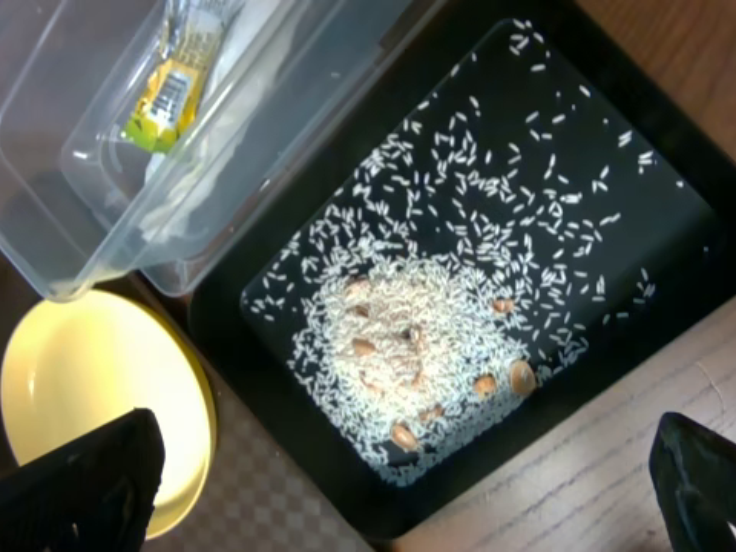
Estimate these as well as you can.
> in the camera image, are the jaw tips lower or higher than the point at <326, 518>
Higher
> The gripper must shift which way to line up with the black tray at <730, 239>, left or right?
Right
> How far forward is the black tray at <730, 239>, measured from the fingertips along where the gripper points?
Approximately 6 in
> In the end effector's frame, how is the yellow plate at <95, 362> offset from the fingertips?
9 in to the left, then 6 in down, then 9 in forward
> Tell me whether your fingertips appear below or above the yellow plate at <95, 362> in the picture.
Below
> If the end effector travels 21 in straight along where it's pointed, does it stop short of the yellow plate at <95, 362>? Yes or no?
No
